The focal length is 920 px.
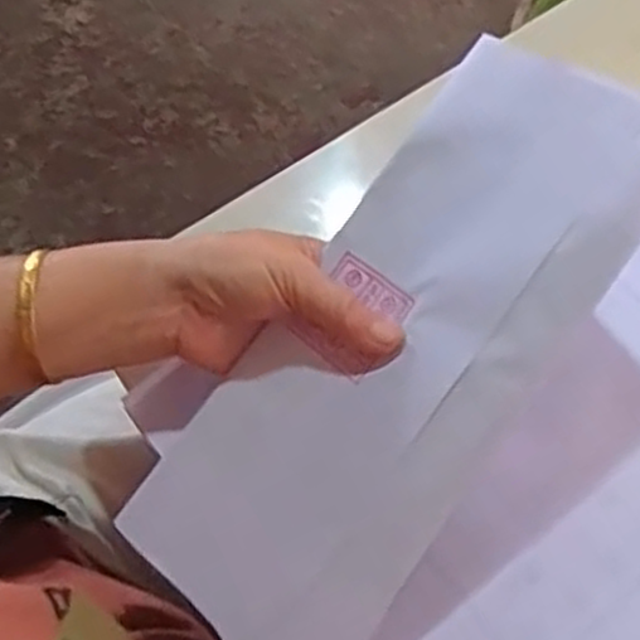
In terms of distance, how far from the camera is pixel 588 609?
1.434 ft

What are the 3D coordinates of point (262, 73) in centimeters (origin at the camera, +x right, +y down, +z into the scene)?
(-8.5, -36.6, 134.0)

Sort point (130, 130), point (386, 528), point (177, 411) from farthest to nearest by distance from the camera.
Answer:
point (130, 130), point (177, 411), point (386, 528)

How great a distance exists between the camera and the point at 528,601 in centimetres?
43.5

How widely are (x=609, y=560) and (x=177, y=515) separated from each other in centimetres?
20.3

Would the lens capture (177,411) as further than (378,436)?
Yes

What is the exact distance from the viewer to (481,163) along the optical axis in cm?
42.6

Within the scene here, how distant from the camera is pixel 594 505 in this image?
44.8 cm

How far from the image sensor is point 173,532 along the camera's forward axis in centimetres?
43.8

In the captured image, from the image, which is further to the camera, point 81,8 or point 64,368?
point 81,8

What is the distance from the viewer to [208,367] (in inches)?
17.88

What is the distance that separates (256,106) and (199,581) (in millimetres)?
970

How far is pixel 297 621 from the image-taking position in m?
0.406

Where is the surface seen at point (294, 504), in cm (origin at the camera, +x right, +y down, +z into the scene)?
(-1.2, 8.3, 42.2)

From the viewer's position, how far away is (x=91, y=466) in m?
0.576

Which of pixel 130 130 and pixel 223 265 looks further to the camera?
pixel 130 130

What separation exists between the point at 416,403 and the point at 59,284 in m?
0.172

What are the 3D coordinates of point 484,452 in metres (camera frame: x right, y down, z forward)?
(0.069, 0.056, 0.397)

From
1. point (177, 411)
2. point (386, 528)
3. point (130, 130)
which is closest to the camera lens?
point (386, 528)

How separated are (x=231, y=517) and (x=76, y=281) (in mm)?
131

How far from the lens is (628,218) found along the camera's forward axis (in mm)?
386

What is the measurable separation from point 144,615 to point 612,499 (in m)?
0.243

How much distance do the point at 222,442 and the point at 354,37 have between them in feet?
3.384
